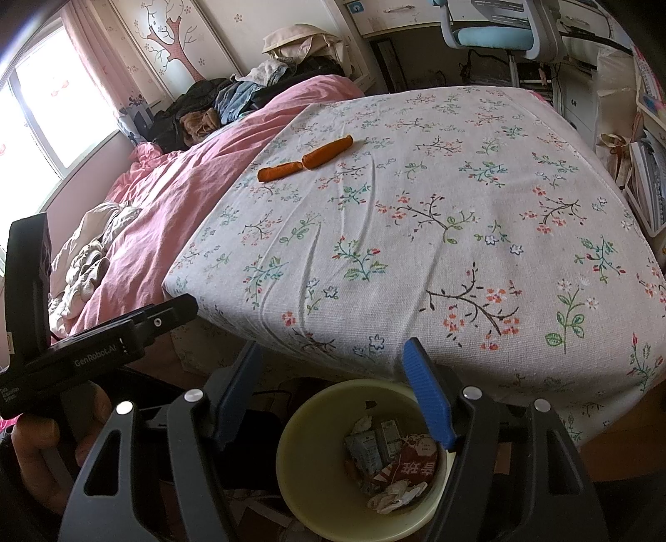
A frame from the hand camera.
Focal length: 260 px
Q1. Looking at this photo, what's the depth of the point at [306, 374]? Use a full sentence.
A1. Measured from the camera, the point at [306, 374] is 45.2 centimetres away.

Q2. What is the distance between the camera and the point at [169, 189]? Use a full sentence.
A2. The point at [169, 189] sits 42.1 centimetres from the camera.

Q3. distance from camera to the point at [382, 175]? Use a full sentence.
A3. The camera is separated from the point at [382, 175] by 23.5 centimetres.

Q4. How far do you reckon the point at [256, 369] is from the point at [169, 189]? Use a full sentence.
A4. A straight line from the point at [256, 369] to the point at [169, 189] would be 49.0 centimetres long.

